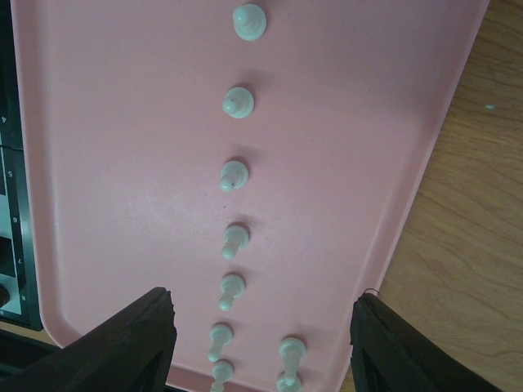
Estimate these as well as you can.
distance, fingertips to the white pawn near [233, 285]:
4.5 in
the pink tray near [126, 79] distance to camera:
6.9 in
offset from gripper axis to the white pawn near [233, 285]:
0.8 in left, 2.7 in down
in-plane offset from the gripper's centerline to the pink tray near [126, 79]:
3.1 in left, 2.1 in up
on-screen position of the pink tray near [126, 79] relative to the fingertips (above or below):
above
